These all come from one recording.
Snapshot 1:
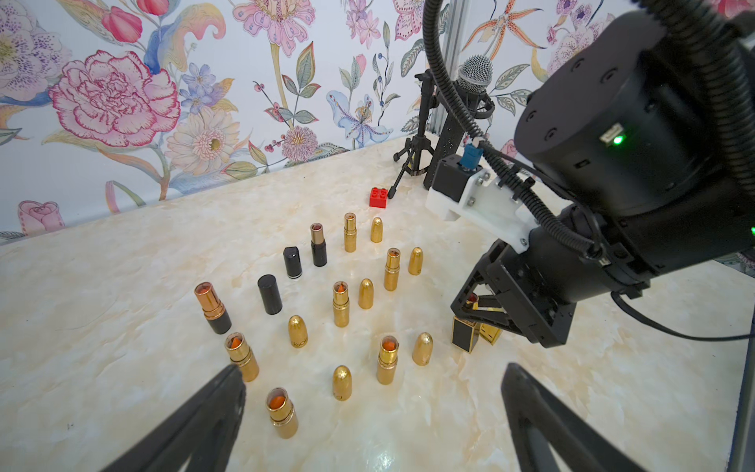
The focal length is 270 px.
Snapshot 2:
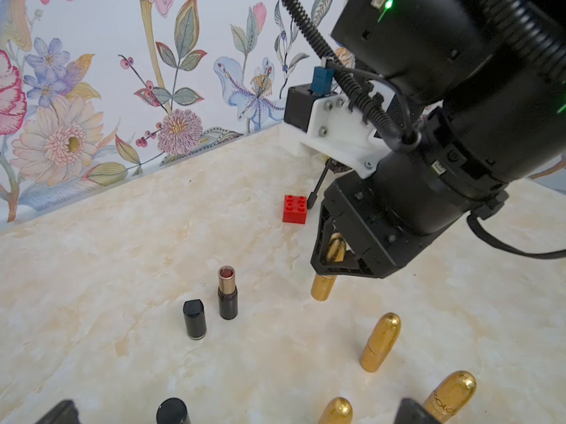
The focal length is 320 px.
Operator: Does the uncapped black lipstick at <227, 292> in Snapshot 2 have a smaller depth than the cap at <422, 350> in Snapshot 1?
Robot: No
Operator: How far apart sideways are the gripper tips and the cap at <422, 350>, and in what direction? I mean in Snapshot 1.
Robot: 5.1 cm right
